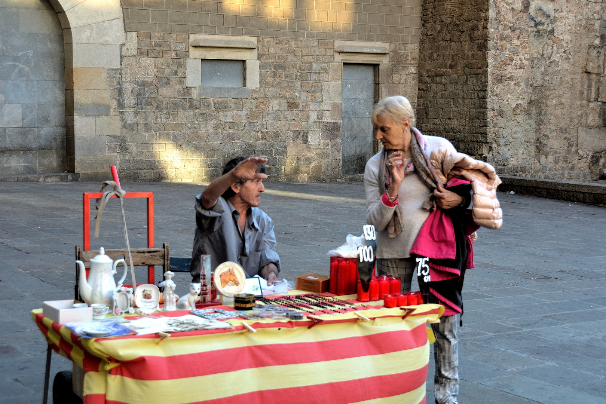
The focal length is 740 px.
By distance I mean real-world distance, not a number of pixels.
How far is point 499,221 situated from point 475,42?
1228 centimetres

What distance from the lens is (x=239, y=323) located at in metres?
2.72

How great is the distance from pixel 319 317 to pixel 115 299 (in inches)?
31.0

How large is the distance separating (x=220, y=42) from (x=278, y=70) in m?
1.31

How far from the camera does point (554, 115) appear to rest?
15805 millimetres

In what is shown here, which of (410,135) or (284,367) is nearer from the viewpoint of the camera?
(284,367)

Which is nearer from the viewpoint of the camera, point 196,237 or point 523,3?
point 196,237

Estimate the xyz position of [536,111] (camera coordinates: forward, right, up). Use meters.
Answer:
(15.52, 4.91, 1.90)

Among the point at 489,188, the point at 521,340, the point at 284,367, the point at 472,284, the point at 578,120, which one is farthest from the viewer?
the point at 578,120

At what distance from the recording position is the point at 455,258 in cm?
321

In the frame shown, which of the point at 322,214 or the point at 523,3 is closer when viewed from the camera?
the point at 322,214

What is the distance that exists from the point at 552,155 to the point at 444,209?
536 inches

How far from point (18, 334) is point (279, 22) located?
35.9 feet

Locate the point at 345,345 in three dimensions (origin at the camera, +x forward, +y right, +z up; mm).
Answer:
(2857, 166, -557)

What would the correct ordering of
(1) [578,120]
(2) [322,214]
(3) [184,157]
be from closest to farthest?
1. (2) [322,214]
2. (3) [184,157]
3. (1) [578,120]

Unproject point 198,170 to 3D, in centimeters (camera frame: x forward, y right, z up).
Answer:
(1377, -194, 60)

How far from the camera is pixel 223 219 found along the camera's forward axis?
3.60 metres

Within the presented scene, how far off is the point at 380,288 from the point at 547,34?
13.6m

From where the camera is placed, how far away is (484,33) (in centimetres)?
1449

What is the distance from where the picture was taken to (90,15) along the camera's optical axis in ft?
41.2

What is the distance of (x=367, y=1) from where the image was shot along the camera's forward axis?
15.2 m

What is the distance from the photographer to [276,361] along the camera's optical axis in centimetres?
271

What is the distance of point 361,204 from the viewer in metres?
11.3
